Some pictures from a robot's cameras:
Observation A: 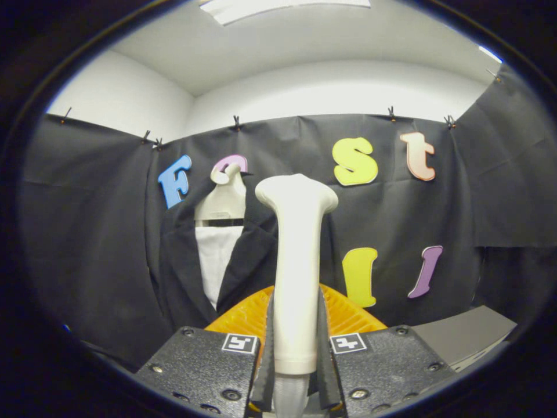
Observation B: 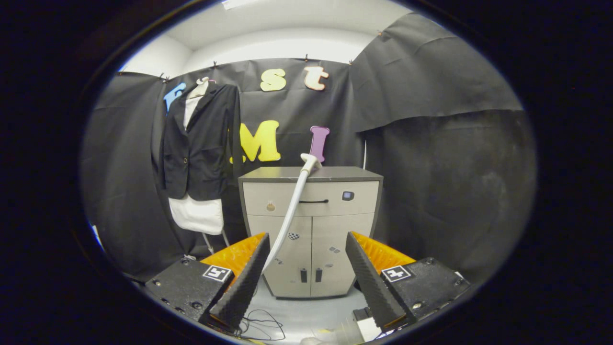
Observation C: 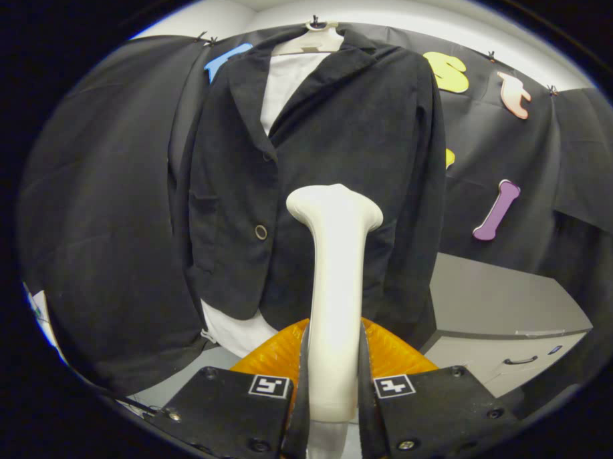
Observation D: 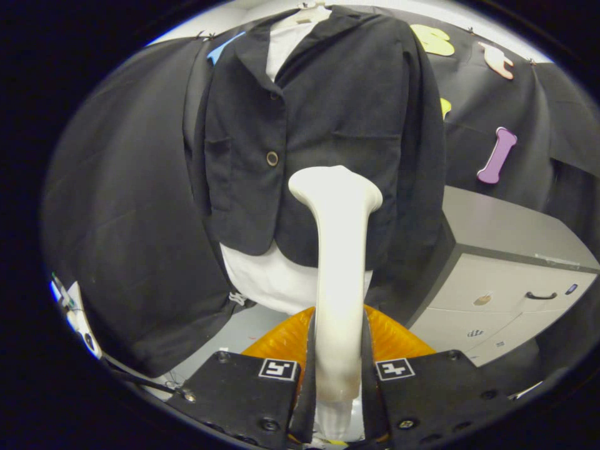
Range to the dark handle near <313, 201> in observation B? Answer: The camera is 53.9 cm from the dark handle near <313, 201> in observation B.
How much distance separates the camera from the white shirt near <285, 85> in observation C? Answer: It's about 26.2 cm away.
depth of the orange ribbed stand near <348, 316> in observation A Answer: Depth: 8.8 cm.
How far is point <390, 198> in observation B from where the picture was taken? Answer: 77.9 cm.
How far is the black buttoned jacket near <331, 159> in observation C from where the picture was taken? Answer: It's about 25.7 cm away.
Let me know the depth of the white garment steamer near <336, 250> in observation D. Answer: 13.7 cm, roughly.
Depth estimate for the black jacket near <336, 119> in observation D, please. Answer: About 23.6 cm.
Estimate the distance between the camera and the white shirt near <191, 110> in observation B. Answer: 51.5 cm from the camera.
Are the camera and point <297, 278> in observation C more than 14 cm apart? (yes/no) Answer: yes
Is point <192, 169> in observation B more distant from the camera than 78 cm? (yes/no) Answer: no
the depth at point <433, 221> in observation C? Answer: About 26.8 cm.
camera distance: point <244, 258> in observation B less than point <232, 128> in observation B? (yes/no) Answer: yes
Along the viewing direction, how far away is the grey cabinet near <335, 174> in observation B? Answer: Its depth is about 57.1 cm.
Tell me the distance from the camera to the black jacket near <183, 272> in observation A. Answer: Close to 32.4 cm.
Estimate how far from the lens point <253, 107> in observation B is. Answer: The camera is 96.0 cm from point <253, 107> in observation B.
